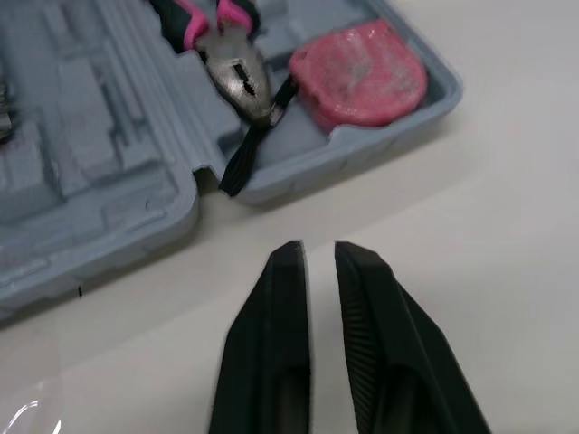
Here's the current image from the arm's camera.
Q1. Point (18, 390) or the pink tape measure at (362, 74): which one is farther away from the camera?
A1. Comparing point (18, 390) with the pink tape measure at (362, 74), the object at greater depth is the pink tape measure at (362, 74).

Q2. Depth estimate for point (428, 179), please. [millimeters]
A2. Point (428, 179) has a depth from the camera of 158 millimeters.

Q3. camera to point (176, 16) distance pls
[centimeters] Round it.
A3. Point (176, 16) lies at roughly 17 centimeters from the camera.

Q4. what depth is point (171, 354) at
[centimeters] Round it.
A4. From the viewpoint of this photo, point (171, 354) is 12 centimeters away.

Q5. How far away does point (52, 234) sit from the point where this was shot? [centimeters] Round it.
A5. Point (52, 234) appears at a camera distance of 13 centimeters.

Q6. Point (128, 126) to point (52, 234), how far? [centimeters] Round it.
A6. Straight-line distance, point (128, 126) to point (52, 234): 6 centimeters.

